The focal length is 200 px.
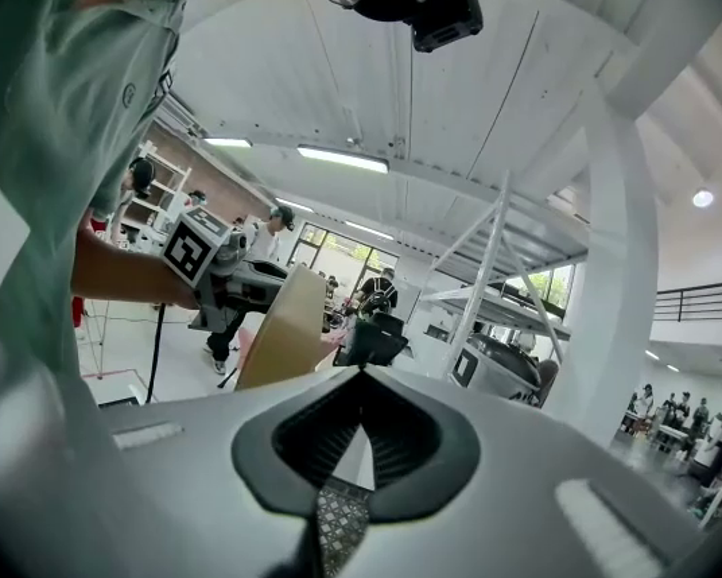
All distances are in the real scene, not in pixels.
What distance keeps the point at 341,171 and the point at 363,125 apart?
1.26 metres

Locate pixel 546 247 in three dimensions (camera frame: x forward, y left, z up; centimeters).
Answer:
(89.1, -104.3, 21.4)

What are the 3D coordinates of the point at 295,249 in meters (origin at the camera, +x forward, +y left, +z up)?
(5.758, 1.922, 1.129)

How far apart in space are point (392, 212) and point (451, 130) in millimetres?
2428

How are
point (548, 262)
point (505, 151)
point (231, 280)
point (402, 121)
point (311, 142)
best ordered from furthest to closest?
1. point (311, 142)
2. point (402, 121)
3. point (505, 151)
4. point (548, 262)
5. point (231, 280)

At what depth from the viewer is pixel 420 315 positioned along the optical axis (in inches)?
200.48

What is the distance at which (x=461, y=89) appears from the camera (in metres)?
1.00

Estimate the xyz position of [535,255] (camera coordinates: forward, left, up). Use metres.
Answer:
(1.030, -1.094, 0.190)

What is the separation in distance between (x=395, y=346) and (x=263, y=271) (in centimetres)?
179.7

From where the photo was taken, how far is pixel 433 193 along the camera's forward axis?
2.65 m

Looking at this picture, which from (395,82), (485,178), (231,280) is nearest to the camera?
(231,280)

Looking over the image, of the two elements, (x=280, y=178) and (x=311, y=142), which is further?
(x=280, y=178)

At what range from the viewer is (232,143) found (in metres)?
2.49

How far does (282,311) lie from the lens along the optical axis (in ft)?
0.53

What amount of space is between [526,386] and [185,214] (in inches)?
45.40

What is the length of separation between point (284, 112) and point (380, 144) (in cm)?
131.5

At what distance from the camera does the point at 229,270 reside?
23.3 centimetres

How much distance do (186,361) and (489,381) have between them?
92.64 inches

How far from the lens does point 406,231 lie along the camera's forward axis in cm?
405.4

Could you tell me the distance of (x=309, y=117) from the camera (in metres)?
1.96

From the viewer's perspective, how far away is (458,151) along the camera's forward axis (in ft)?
5.47

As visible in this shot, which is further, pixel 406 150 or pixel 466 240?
pixel 406 150

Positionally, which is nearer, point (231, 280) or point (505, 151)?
point (231, 280)
